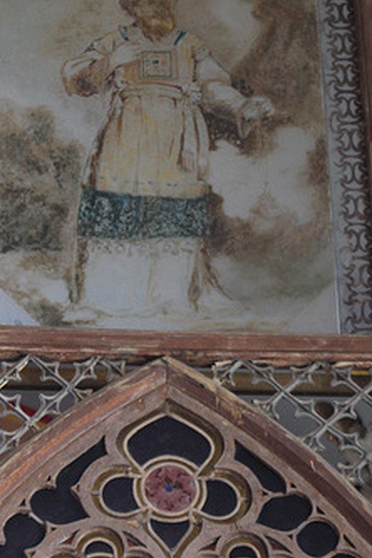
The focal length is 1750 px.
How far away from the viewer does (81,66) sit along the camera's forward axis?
649cm

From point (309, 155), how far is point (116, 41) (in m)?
0.85

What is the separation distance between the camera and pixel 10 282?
6.08 meters

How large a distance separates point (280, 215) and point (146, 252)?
1.67 ft

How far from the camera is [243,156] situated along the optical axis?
6.42 metres

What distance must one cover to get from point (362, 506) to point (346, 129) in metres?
1.44

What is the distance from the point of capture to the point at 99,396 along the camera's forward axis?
5921mm

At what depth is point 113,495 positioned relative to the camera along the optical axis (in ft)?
19.3

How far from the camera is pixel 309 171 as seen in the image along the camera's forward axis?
6.39m

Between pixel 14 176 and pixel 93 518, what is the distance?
50.3 inches

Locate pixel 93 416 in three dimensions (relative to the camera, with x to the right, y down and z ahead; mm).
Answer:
(-312, 460, 5897)

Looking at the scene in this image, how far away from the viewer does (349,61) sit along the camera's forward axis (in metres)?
6.58

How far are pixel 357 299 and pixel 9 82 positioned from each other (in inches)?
59.0

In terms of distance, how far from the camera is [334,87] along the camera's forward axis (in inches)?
258

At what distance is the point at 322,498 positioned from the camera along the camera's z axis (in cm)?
590

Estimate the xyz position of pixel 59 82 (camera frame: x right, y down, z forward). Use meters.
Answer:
(-0.47, -0.73, 6.45)

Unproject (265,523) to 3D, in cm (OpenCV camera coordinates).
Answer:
(27, 82, 590)

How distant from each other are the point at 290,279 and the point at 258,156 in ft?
1.66
